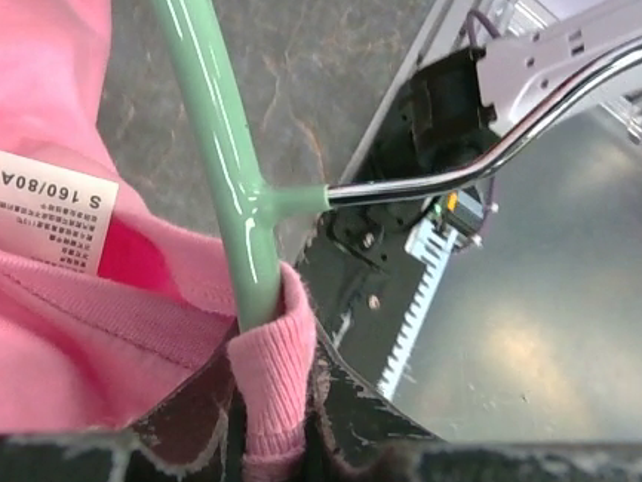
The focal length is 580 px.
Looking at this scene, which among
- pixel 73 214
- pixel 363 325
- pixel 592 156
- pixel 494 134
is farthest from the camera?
pixel 592 156

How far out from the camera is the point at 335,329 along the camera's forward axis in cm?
48.8

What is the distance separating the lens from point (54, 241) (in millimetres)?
172

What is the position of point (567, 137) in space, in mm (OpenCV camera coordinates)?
(281, -119, 680)

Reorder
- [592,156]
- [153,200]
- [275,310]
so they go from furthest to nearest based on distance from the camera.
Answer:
[592,156]
[153,200]
[275,310]

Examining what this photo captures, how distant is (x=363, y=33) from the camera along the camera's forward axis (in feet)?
1.937

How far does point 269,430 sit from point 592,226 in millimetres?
650

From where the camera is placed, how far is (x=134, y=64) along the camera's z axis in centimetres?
47.3

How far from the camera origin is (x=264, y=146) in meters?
0.507

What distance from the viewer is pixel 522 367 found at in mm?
562

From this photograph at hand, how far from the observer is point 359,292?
0.506 m

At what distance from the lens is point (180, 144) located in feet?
1.552

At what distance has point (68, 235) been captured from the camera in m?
0.172

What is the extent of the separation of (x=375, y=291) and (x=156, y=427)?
443mm

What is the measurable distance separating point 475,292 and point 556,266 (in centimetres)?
11.4

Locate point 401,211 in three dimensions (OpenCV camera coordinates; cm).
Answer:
(7.3, -2.7, 53.7)

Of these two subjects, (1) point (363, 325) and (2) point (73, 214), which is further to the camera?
(1) point (363, 325)

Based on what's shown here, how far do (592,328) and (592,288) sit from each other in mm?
44

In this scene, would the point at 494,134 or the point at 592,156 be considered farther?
the point at 592,156

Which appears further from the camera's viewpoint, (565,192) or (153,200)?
(565,192)

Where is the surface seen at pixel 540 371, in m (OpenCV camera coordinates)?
(0.212, 0.127, 0.571)

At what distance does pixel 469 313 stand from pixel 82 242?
0.441 metres

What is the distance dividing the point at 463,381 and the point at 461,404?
0.020 metres
